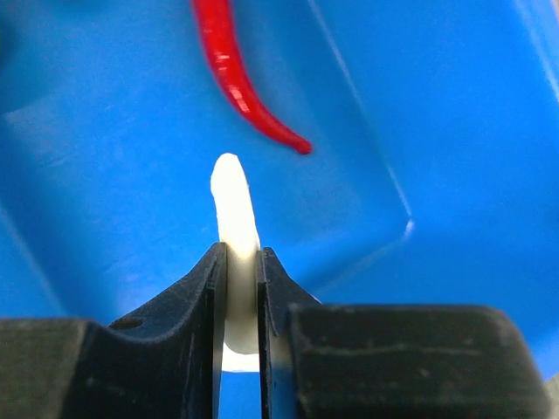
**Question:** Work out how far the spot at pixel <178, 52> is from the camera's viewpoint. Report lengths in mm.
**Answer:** 240mm

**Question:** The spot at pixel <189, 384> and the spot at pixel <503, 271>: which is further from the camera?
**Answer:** the spot at pixel <503, 271>

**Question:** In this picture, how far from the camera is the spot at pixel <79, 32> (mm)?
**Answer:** 226mm

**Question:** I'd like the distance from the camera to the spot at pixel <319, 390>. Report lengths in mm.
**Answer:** 31mm

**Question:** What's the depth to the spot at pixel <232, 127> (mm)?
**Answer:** 250mm

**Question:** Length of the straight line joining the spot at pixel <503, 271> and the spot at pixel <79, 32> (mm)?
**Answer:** 285mm

